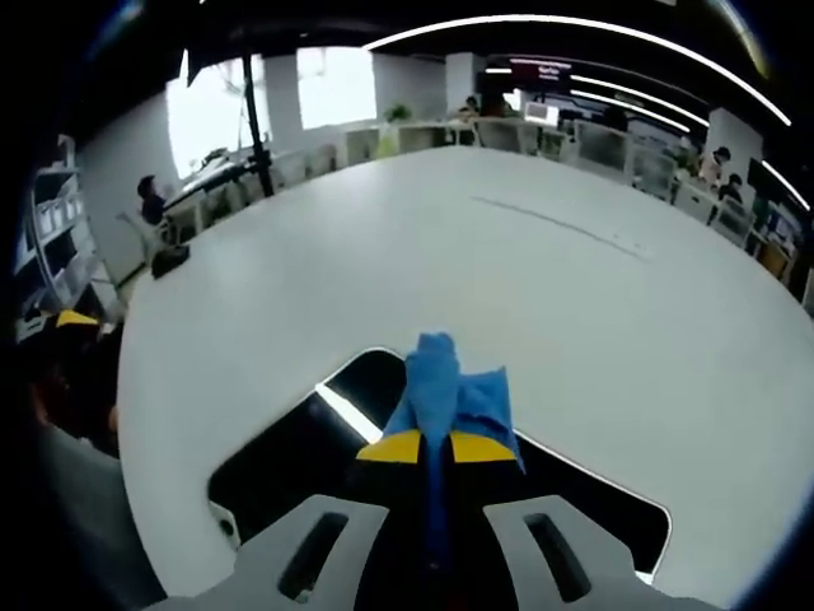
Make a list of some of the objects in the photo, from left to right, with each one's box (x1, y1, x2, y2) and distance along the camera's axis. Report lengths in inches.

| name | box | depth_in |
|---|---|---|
| office chair | [271, 150, 307, 192] | 142.2 |
| office chair | [307, 144, 337, 178] | 156.2 |
| green potted plant | [385, 103, 412, 123] | 135.5 |
| office chair | [477, 121, 521, 153] | 63.0 |
| computer monitor | [524, 102, 560, 127] | 79.3 |

